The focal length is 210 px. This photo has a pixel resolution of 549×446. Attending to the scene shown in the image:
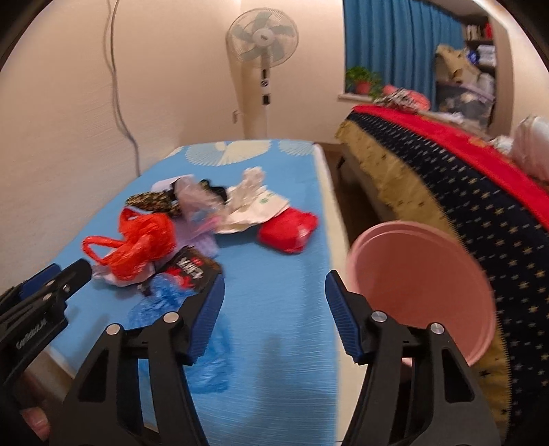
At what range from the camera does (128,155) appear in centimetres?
42.4

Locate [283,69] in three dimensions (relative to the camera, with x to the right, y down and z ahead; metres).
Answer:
(0.070, -1.163, 1.258)

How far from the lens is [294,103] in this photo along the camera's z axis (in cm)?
142.7

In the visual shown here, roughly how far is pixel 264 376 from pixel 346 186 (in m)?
1.205

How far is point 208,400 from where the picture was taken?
11.5 cm

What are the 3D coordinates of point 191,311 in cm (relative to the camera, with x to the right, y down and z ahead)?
(-3.5, 3.6, 7.9)

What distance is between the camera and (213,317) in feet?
0.300

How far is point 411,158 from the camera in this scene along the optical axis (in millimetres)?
435

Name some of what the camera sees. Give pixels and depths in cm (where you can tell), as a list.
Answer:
- pink bin (422,292): 31.5 cm
- bed (463,178)

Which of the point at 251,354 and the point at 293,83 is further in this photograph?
the point at 293,83

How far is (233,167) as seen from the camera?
1.610 ft

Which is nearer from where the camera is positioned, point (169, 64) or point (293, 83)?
point (169, 64)

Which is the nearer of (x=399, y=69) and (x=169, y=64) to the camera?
(x=169, y=64)

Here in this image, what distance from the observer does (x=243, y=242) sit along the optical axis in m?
0.272

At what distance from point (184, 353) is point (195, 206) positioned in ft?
0.679

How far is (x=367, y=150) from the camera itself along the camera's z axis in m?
0.753

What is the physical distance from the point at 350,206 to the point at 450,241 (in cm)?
78.0

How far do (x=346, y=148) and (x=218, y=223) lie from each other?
1.065m
